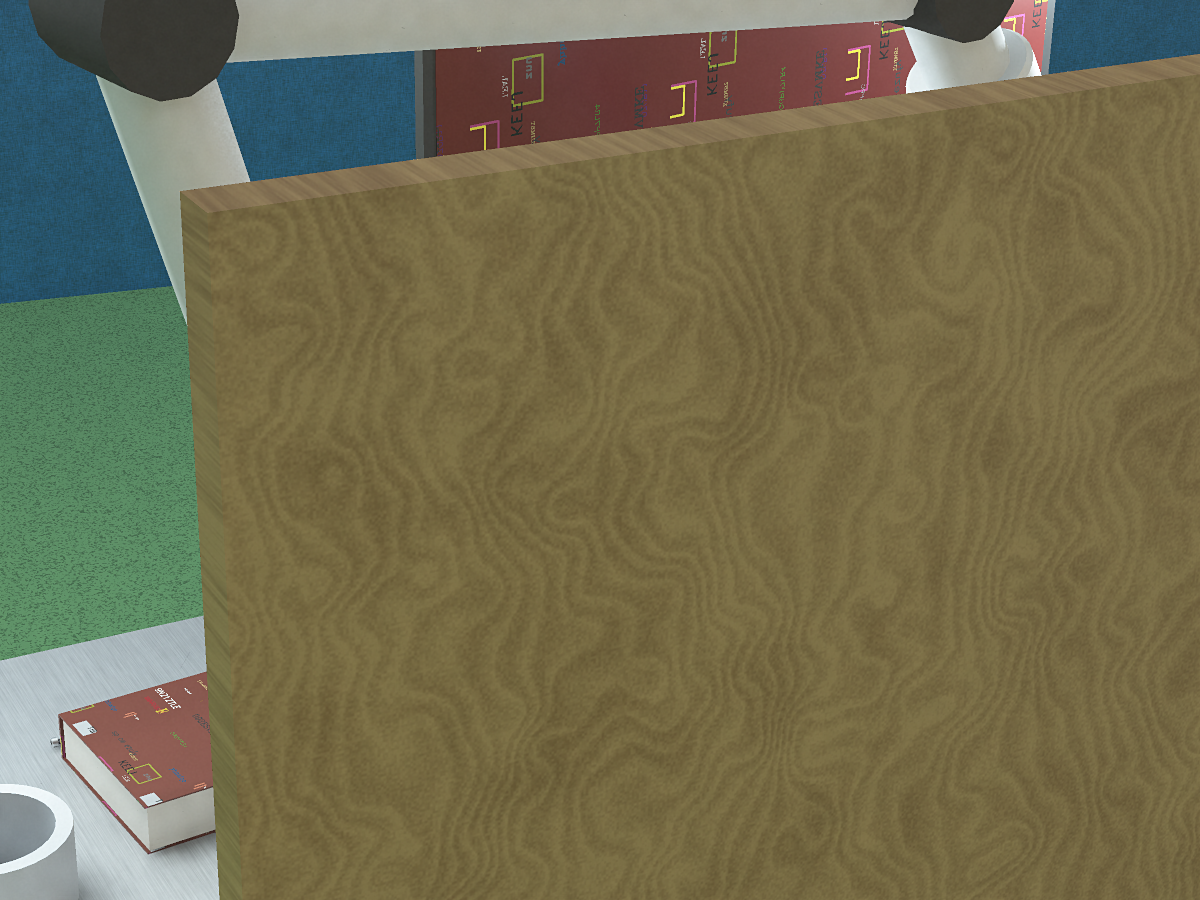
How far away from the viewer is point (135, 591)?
3416mm

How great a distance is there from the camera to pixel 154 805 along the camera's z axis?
1.353m

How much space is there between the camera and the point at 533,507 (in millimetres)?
654

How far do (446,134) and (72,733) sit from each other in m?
0.438

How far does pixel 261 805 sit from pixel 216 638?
51 mm

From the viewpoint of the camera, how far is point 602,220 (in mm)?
631

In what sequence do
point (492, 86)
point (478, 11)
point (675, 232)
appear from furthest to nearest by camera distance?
point (492, 86) > point (478, 11) > point (675, 232)

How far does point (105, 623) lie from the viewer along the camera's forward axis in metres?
3.323

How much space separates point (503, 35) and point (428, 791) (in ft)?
1.674

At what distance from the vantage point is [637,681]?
0.696m

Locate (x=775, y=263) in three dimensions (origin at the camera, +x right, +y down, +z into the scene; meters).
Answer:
(0.050, -0.053, 0.665)

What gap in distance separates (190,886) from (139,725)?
0.138 metres

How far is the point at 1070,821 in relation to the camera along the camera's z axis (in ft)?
2.680

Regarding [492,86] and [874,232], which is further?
[492,86]

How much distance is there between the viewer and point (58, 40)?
3.258ft

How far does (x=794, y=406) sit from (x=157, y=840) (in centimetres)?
78.6

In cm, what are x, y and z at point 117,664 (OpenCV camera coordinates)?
(-32.6, 14.5, 157.1)

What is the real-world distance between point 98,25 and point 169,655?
0.710 meters

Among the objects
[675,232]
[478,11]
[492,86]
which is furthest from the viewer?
[492,86]

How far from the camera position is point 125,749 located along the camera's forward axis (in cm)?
140.8

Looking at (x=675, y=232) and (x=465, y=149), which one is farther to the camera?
(x=465, y=149)

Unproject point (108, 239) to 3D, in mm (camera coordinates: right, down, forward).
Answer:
(-962, -412, 4550)

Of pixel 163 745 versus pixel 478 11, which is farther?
pixel 163 745
